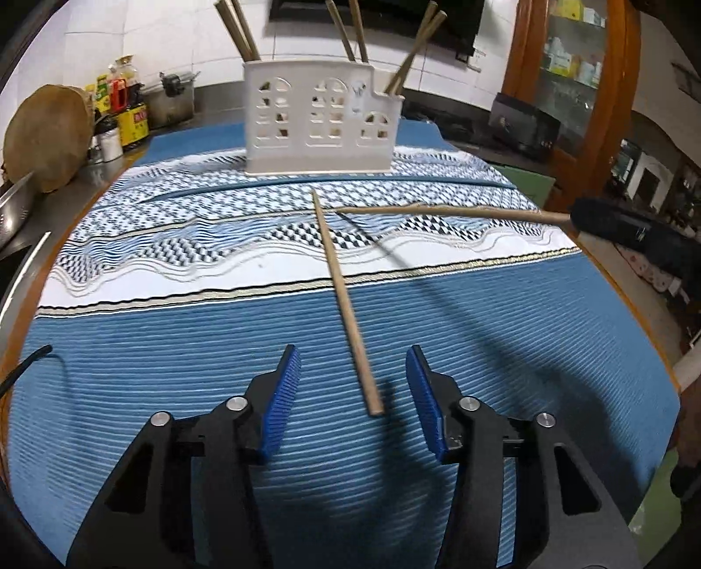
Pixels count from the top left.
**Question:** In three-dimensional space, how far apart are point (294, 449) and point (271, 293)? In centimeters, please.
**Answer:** 10.3 cm.

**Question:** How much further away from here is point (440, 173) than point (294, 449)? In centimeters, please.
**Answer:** 25.4 cm.

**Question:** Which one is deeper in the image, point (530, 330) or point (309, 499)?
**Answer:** Point (530, 330).

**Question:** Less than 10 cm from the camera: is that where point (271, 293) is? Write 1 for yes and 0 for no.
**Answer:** 0

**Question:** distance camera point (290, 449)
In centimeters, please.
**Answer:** 11.0 cm.

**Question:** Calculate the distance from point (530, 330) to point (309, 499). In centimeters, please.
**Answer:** 19.4 cm.

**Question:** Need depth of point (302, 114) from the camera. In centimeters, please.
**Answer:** 25.6 cm.

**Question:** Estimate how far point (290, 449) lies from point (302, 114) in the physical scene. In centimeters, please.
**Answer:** 30.7 cm.

